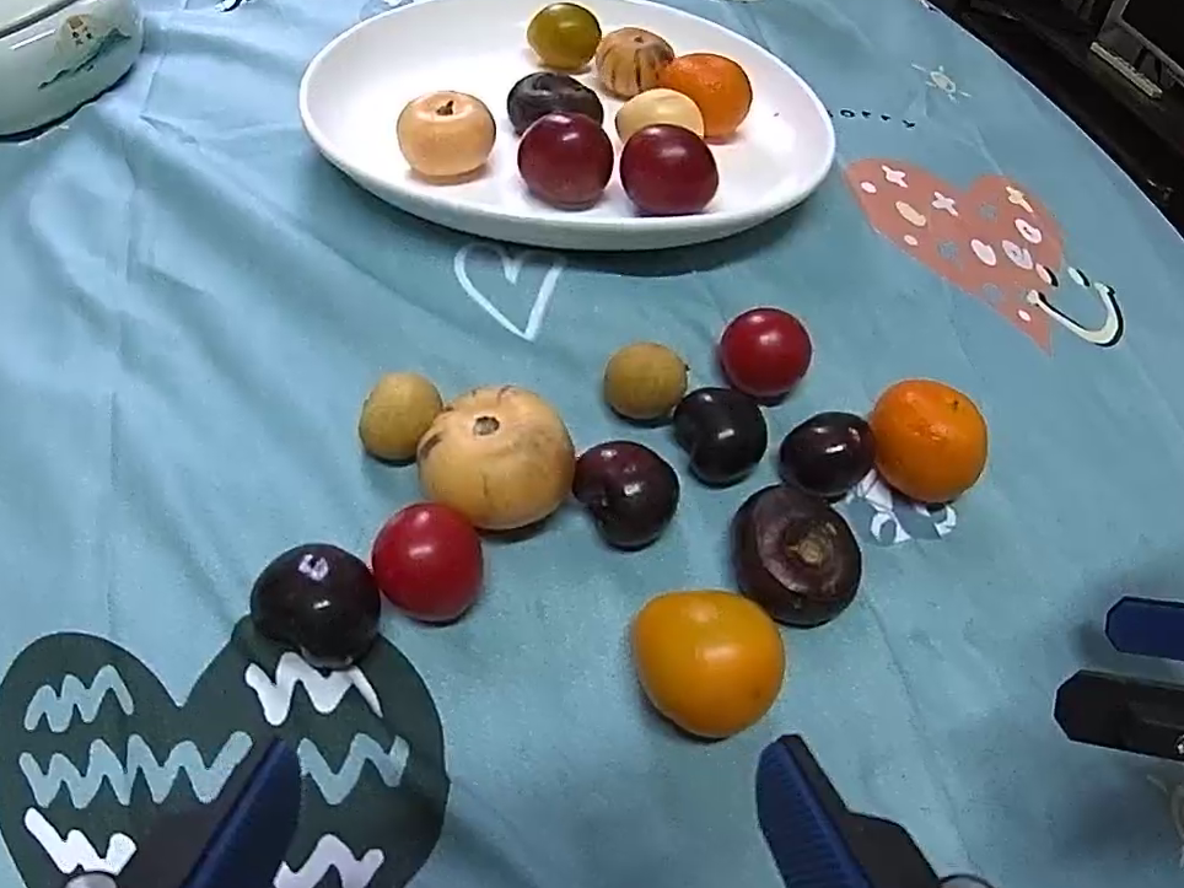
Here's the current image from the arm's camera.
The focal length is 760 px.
- the red fruit located at (426, 560) grasp width: 31 millimetres
- the white oval plate camera depth: 353 millimetres
- depth of the red fruit located at (426, 560): 195 millimetres
